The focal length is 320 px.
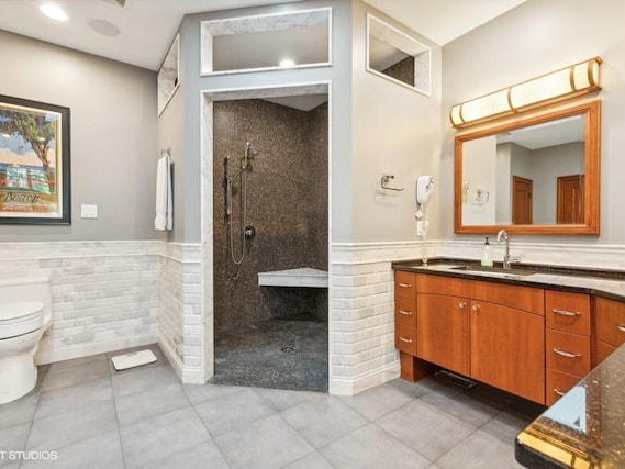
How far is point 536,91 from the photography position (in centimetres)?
217

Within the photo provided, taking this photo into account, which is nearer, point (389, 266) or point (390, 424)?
point (390, 424)

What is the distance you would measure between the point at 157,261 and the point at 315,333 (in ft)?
5.94

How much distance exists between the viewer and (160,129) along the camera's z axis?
308cm

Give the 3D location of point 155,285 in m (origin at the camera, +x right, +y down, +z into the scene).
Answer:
(-1.58, 0.51, 3.21)

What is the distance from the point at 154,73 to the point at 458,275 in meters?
3.35

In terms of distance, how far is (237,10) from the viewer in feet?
7.60

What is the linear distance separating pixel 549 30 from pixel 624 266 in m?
1.63

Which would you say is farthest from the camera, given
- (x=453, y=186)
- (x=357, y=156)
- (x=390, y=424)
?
(x=453, y=186)

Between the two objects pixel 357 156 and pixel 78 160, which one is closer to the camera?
pixel 357 156

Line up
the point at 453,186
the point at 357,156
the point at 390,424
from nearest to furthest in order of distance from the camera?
the point at 390,424 < the point at 357,156 < the point at 453,186

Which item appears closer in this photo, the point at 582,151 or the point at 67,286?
the point at 582,151

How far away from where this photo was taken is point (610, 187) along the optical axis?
192 centimetres

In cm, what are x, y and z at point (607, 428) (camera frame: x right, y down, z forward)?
(38, 25, 40)

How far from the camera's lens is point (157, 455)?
1646mm

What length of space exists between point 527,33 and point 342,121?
148 centimetres

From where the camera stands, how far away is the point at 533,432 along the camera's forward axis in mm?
411

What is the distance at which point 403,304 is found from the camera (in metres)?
2.43

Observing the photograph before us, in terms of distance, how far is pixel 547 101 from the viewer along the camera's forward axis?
214 centimetres

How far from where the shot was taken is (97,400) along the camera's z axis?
2155 millimetres

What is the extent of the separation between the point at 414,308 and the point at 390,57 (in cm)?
228

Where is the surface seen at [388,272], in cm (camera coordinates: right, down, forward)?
(59, 30, 245)

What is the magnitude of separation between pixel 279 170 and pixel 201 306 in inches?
84.1
